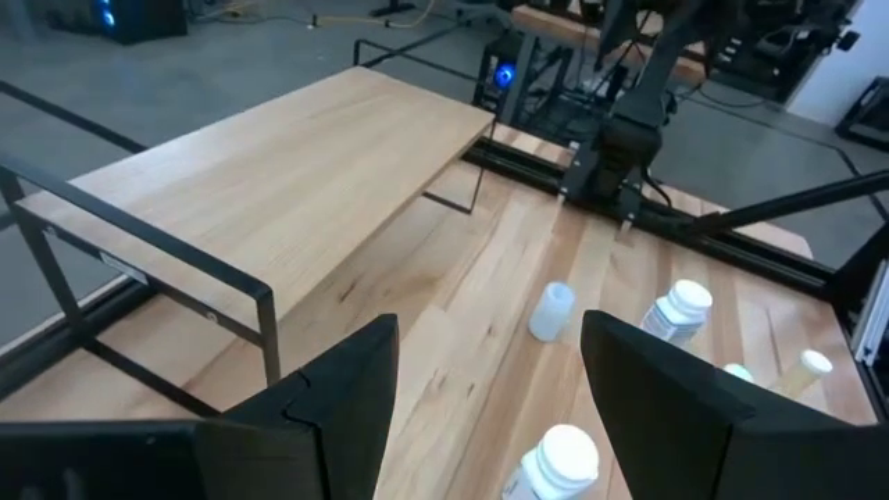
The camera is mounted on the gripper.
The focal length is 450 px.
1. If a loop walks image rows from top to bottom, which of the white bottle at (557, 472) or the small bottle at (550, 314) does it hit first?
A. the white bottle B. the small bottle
B. the small bottle
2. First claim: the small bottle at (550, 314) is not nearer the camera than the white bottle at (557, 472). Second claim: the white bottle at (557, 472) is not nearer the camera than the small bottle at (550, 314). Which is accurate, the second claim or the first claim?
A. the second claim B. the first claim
B. the first claim
